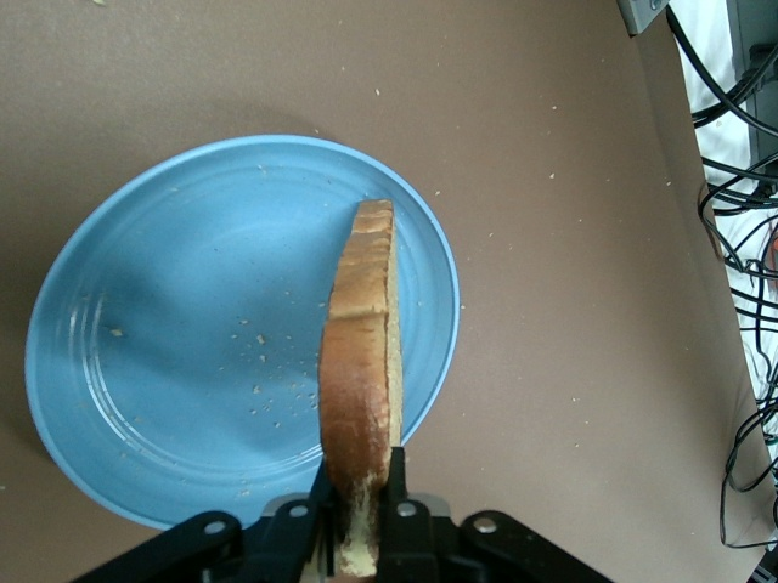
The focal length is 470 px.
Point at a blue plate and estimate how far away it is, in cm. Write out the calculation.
Pixel: (184, 341)
Edges: (36, 430), (438, 223)
Span in pixels = √((438 - 36)² + (430 - 223)²) = 452 px
Real span ≈ 19.1 cm
Distance = focal length · real span / span in pixels = 470 · 19.1 / 452 = 19.9 cm
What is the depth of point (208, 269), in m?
0.212
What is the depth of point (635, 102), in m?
0.327
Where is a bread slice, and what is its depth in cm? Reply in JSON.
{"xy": [361, 352], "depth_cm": 12.3}
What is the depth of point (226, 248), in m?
0.214
